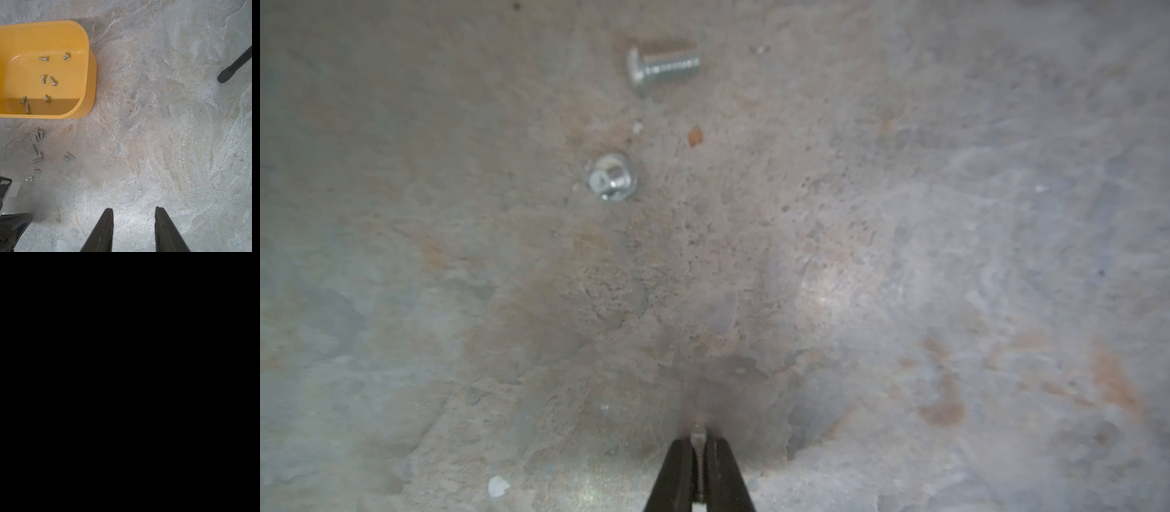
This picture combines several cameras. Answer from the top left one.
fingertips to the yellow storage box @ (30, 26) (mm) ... 348
